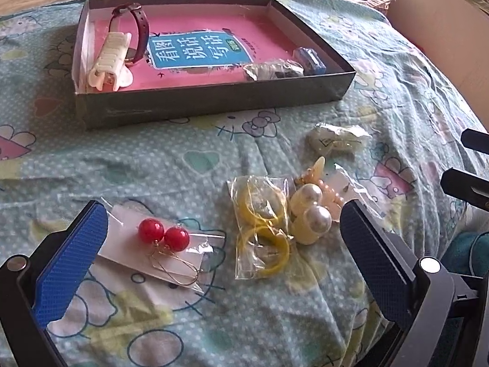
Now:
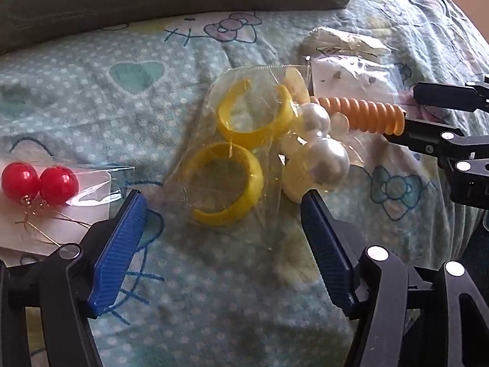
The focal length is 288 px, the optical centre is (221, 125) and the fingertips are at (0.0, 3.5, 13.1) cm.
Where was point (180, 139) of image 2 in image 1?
[231, 204]
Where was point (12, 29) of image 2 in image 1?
[105, 115]
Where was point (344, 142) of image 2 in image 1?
[329, 208]
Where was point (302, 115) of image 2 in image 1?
[305, 192]
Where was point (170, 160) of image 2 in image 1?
[225, 217]
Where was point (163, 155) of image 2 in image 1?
[221, 214]
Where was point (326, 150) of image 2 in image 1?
[317, 213]
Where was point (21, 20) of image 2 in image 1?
[114, 111]
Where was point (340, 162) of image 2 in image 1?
[325, 221]
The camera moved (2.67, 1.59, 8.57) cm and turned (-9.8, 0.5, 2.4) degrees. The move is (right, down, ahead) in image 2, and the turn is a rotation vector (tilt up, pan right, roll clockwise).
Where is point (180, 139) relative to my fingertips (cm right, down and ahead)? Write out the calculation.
Match in image 1: (231, 204)
Lens distortion: small
Without the rotation = (231, 204) rotated by (9.8, -0.5, -2.4) degrees = (230, 153)
Shift in x = 230 − 180 = 50 px
Pixels from centre = 230 − 221 = 9 px
Depth = (focal length × move right − pixels from centre × move ahead) / shift = (288 × 2.67 − 9 × 8.57) / 50 = (768.96 − 77.13) / 50 = 691.83 / 50 = 13.8 cm
Right of the camera = (x − centre x) × depth / focal length = (180 − 221) × 13.8 / 288 = -2.0 cm
Down from the camera = (y − centre y) × depth / focal length = (139 − 125) × 13.8 / 288 = 0.7 cm
Offset = (right, down, depth) − fingertips = (-2.0, 0.7, 13.8) − (0.0, 3.5, 13.1) = (-2.0, -2.8, 0.7) cm
Would the fingertips close on that exact spot? no
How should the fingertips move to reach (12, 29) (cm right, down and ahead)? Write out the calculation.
Match in image 1: (105, 115)
Lens distortion: too large to triangulate
Depth by eye ≈ 13.2 cm
Right of the camera ≈ -12.6 cm
Down from the camera ≈ -5.8 cm
Offset = (right, down, depth) − fingertips = (-12.6, -5.8, 13.2) − (0.0, 3.5, 13.1) = (-12.6, -9.3, 0.1) cm
Would the fingertips close on that exact spot? no
